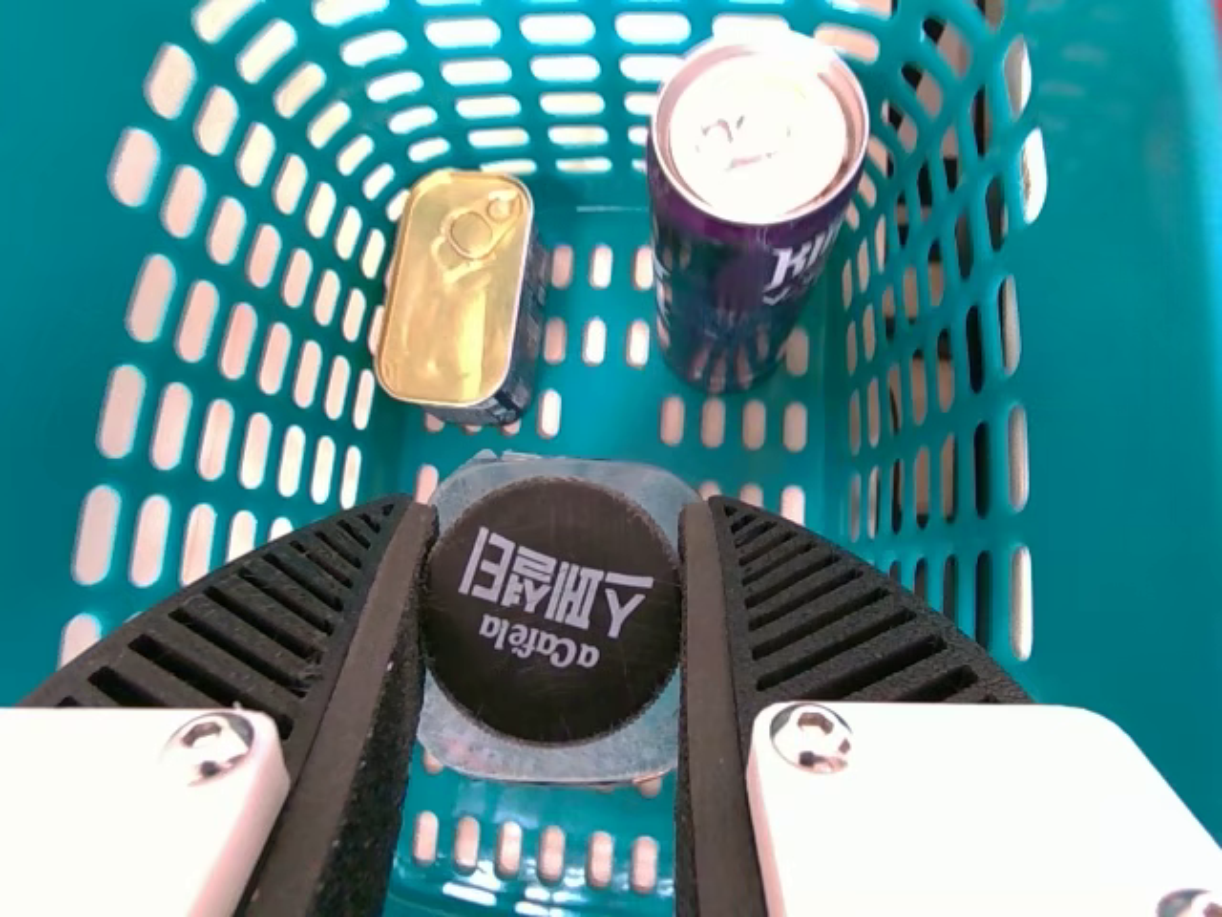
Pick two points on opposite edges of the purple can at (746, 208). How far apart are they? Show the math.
True size ≈ 5.5 cm
Opposite edges: (648, 167), (833, 245)
Apparent size = √((833 − 648)² + (245 − 167)²) = 201 px
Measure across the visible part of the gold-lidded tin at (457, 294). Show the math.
True size ≈ 6.6 cm
Opposite edges: (388, 284), (543, 307)
Apparent size = √((543 − 388)² + (307 − 284)²) = 157 px
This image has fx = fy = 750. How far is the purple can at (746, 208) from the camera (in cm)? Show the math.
Distance from the camera = focal length × true size / apparent size = 750 × 5.5 / 201 = 20.5 cm
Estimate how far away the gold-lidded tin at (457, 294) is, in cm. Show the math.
Distance from the camera = focal length × true size / apparent size = 750 × 6.6 / 157 = 31.5 cm
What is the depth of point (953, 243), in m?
0.217
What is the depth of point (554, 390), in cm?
34.3
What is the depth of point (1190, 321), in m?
0.123
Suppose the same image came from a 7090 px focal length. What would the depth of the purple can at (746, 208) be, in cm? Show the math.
Distance from the camera = focal length × true size / apparent size = 7090 × 5.5 / 201 = 194.0 cm
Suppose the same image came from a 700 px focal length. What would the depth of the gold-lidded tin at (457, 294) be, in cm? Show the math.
Distance from the camera = focal length × true size / apparent size = 700 × 6.6 / 157 = 29.4 cm
